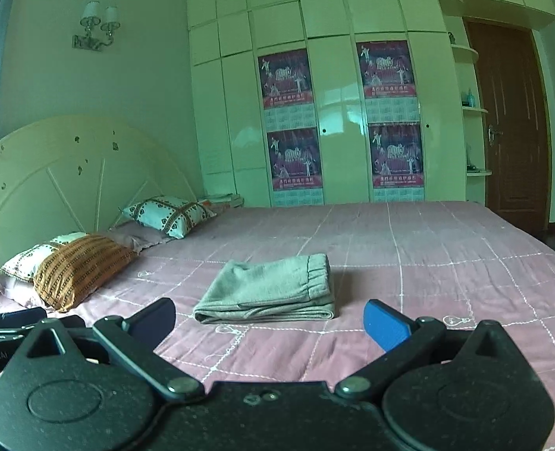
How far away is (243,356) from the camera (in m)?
0.471

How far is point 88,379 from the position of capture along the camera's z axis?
0.161 feet

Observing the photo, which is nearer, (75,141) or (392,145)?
(75,141)

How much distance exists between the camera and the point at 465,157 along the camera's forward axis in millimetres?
1801

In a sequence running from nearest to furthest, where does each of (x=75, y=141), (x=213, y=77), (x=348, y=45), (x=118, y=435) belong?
1. (x=118, y=435)
2. (x=75, y=141)
3. (x=348, y=45)
4. (x=213, y=77)

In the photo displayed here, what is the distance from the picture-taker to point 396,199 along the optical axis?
6.711 feet

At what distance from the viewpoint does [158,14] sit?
1.646 meters

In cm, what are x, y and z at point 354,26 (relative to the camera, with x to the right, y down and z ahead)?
(56.4, -144.9, 171.6)

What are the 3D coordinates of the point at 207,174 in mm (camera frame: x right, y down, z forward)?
(-588, -431, 2387)

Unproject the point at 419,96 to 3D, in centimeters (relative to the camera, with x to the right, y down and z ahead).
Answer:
(101.8, -92.6, 176.8)

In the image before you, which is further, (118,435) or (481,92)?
(481,92)

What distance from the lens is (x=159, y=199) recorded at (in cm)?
137.6

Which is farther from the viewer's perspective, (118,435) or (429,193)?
(429,193)

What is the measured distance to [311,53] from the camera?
1871 mm

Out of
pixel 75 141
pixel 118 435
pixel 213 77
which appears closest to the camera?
pixel 118 435

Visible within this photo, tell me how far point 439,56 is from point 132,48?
212.8 cm

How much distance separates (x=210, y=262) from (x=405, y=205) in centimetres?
98.8

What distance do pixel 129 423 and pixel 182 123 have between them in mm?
2331

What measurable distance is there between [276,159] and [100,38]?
5.039 ft

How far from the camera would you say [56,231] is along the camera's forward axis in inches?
42.34

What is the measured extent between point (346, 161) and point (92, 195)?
1680 millimetres

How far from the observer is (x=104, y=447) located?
3.2 cm

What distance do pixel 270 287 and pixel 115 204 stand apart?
1208 millimetres
